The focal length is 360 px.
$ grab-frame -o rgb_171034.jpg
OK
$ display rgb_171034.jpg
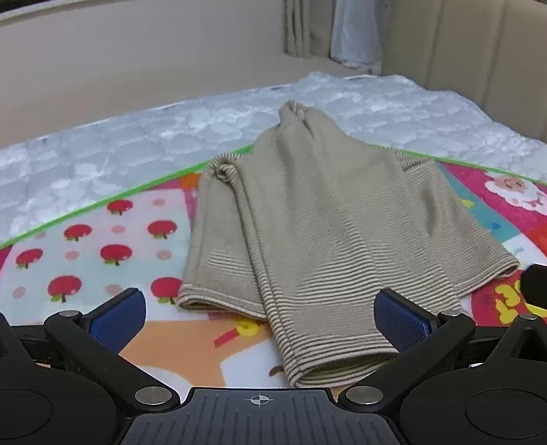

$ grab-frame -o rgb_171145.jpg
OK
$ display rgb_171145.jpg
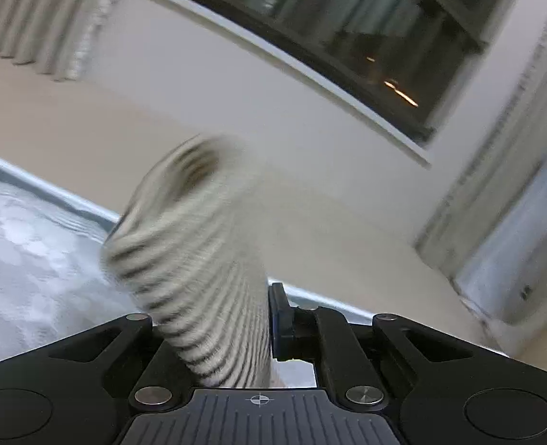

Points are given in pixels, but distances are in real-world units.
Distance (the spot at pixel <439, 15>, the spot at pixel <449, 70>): 8.9 inches
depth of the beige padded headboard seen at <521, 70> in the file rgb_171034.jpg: 25.7 inches
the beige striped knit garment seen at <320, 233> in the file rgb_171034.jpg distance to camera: 12.9 inches
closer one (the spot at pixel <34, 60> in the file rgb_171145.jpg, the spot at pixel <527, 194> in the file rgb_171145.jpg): The spot at pixel <34, 60> in the file rgb_171145.jpg
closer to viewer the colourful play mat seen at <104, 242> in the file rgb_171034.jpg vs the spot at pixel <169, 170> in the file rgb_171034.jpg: The colourful play mat seen at <104, 242> in the file rgb_171034.jpg
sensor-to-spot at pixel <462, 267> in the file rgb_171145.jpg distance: 54.9 inches
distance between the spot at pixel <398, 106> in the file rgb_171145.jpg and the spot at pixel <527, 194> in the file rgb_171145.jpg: 26.9 inches
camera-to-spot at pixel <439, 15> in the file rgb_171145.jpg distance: 44.1 inches
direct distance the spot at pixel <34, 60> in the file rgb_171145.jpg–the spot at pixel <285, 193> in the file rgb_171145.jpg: 34.5 inches
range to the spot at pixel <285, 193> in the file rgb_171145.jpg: 42.5 inches
